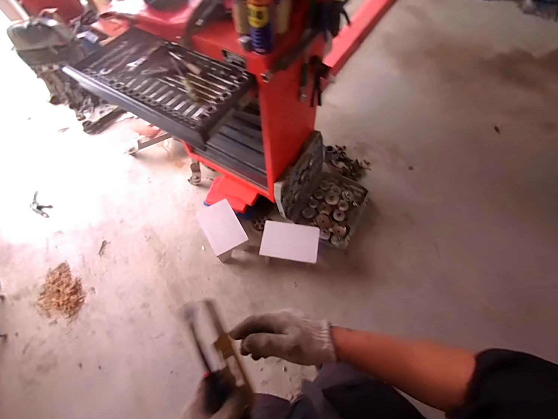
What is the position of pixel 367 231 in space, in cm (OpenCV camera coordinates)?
(56.3, 14.0, 163.6)

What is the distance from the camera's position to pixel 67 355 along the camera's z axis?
1.363m

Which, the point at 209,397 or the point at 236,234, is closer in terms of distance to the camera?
the point at 209,397

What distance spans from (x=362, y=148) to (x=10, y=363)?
98.15 inches

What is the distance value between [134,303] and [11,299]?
70.3 centimetres

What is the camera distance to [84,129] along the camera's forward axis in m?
2.063

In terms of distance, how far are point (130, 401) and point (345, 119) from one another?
2336 mm

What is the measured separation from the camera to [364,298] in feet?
4.753

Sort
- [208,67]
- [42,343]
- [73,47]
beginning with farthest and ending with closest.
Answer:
[73,47] → [42,343] → [208,67]

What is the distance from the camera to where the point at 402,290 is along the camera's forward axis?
1.463 metres

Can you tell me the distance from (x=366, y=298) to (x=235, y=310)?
2.474 feet

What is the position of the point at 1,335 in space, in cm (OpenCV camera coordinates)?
(-152.1, 69.2, 140.4)

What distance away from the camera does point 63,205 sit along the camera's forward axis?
1.765m

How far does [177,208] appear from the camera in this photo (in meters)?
1.734

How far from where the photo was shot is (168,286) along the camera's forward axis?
1.510 m

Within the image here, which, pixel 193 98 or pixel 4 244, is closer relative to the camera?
pixel 193 98

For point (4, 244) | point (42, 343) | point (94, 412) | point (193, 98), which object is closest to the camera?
point (193, 98)

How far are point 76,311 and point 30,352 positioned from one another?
0.260 m

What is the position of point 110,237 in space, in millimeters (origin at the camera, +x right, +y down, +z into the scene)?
(-1089, 180, 1656)

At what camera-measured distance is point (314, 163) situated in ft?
5.398

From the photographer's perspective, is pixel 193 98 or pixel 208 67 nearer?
pixel 193 98

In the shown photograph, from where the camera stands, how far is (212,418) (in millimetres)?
351

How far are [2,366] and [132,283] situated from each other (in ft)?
2.274
